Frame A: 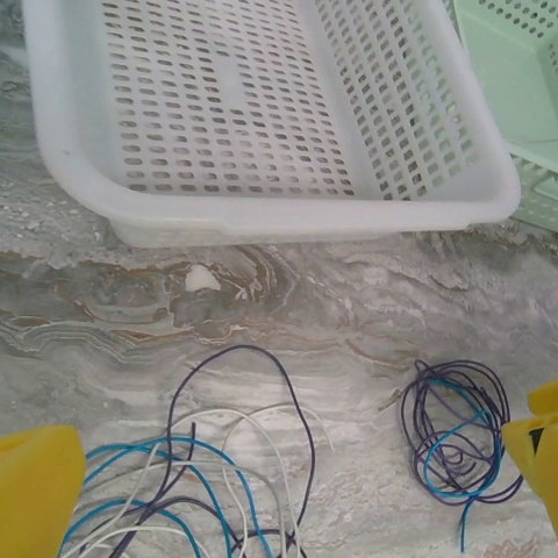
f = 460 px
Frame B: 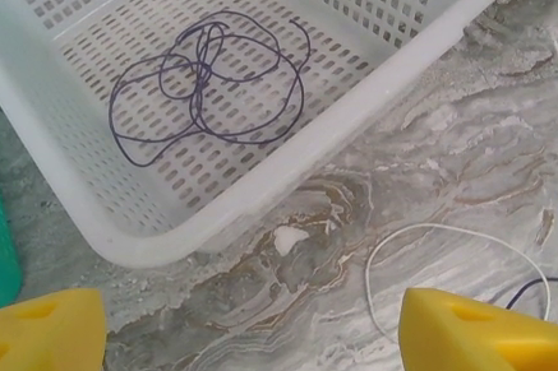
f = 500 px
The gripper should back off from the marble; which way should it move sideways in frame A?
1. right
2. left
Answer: 1.
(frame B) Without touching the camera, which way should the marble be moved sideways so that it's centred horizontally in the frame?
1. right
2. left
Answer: 2.
